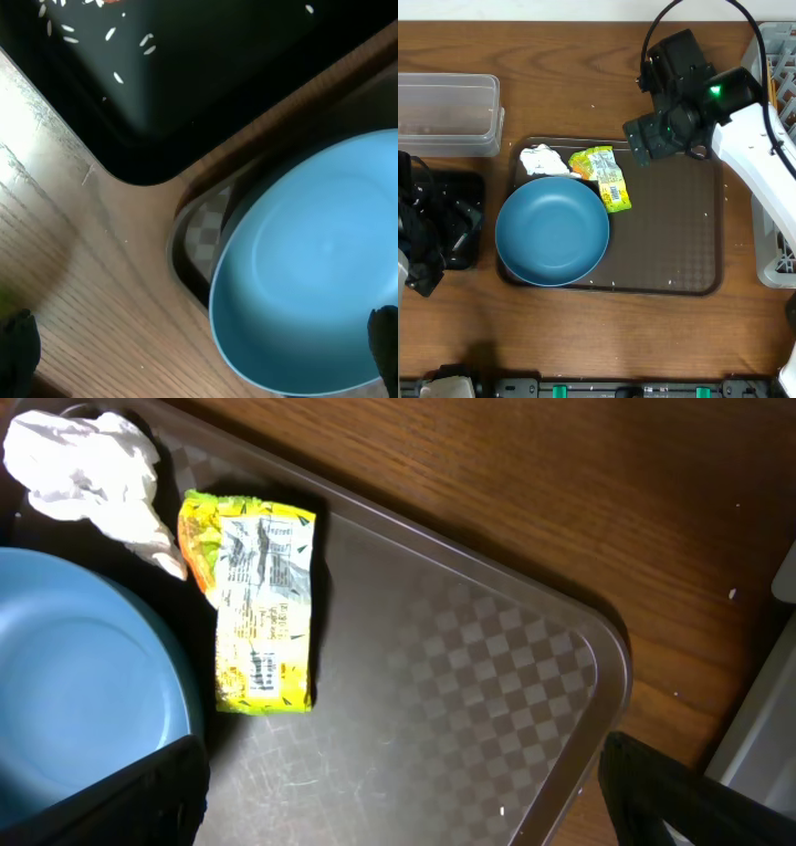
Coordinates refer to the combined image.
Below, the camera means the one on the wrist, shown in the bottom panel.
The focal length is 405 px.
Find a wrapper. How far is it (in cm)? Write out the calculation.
Position in the image: (254, 603)
Edge pixels: (242, 713), (248, 497)
Span in pixels = √((248 − 242)² + (713 − 497)²) = 216 px
Actual span ≈ 12.7 cm
Distance from the camera = focal length × actual span / span in pixels = 405 × 12.7 / 216 = 23.8 cm
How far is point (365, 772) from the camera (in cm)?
26.5
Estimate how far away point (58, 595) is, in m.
0.248
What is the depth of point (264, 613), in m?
0.226
